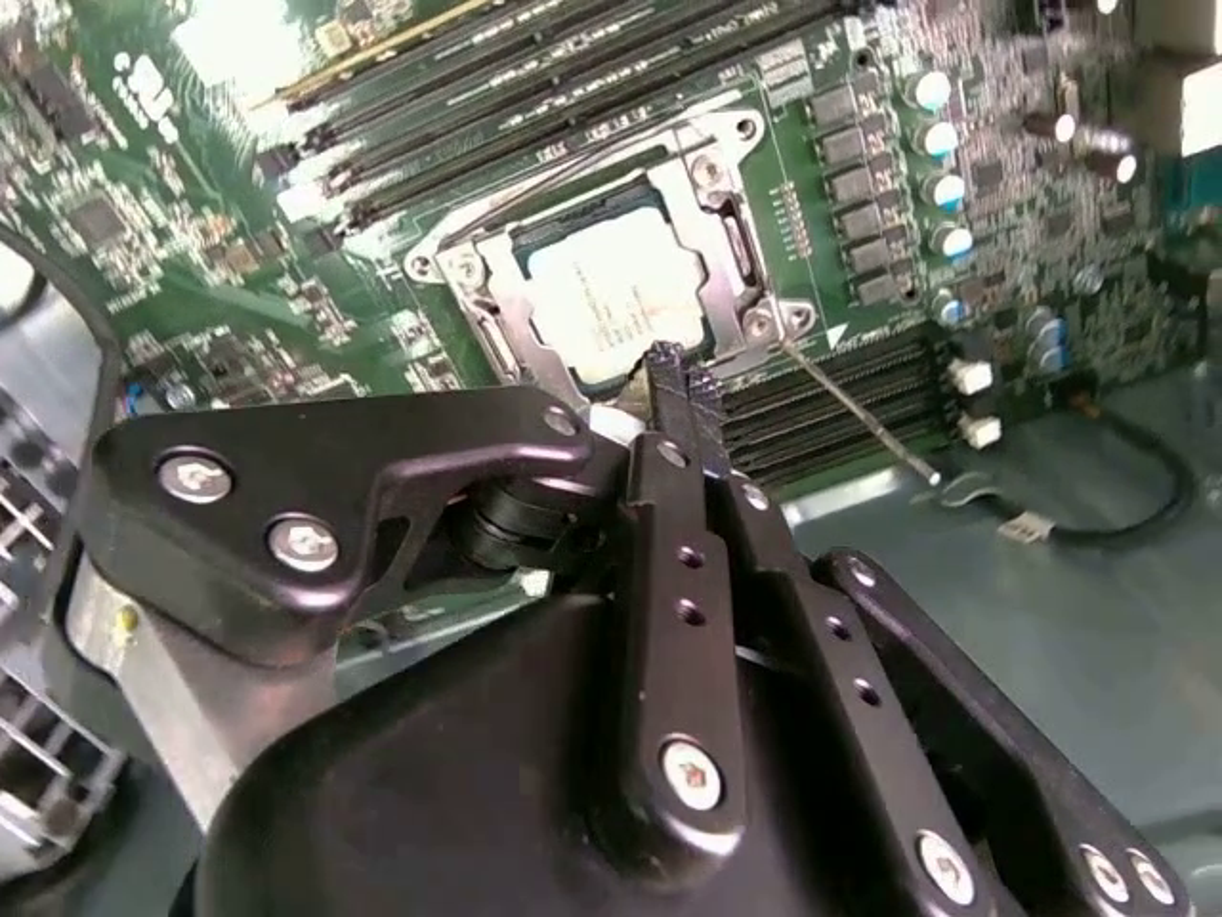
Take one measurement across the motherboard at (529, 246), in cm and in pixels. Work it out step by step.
Actual size ≈ 31.4 cm
Endpoints: (37, 246), (1171, 246)
Size in the image = 1171 − 37 = 1134 px
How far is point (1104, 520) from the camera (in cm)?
20.2
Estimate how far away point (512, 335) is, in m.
0.216
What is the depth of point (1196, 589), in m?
0.179
